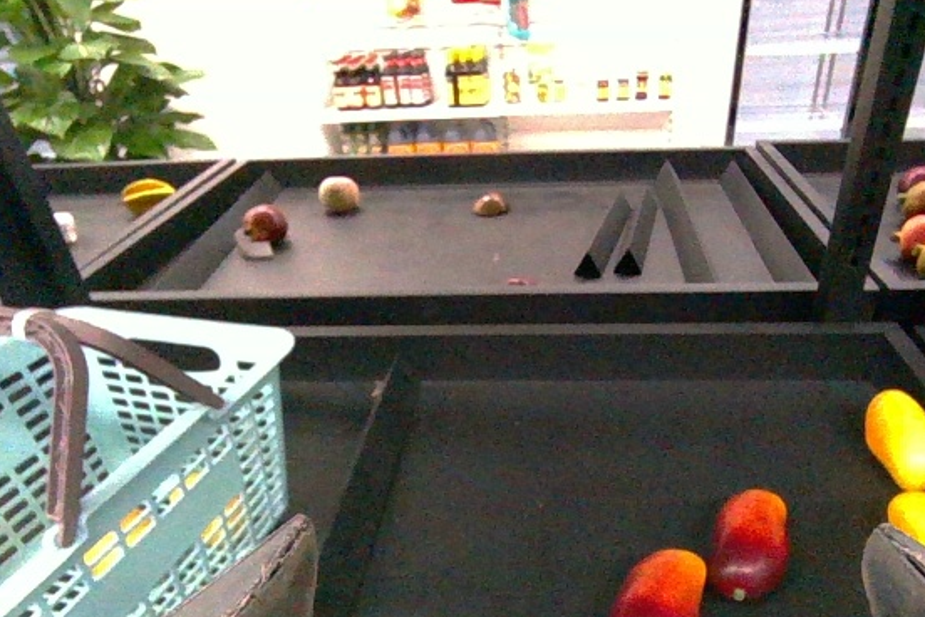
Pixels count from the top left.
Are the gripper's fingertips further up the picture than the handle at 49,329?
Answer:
no
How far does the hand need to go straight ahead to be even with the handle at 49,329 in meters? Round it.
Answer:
approximately 0.24 m
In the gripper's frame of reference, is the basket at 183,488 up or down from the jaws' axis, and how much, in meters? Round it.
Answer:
0.22 m down
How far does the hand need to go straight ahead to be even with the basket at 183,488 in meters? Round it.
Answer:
approximately 0.29 m
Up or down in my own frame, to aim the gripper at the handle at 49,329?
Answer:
down
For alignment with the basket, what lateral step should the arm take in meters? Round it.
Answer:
0.25 m left
